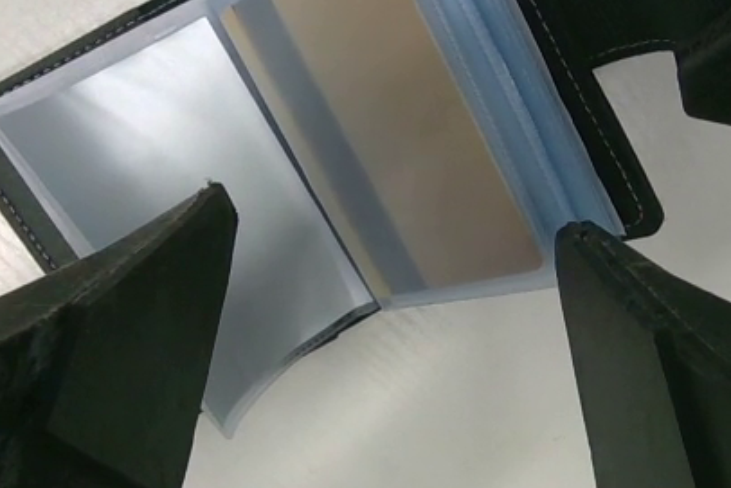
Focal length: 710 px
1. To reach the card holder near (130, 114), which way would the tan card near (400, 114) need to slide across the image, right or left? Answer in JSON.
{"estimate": "left"}
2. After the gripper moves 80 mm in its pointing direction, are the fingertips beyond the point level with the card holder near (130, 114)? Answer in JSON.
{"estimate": true}
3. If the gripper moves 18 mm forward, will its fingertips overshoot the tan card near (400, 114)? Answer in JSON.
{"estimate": false}
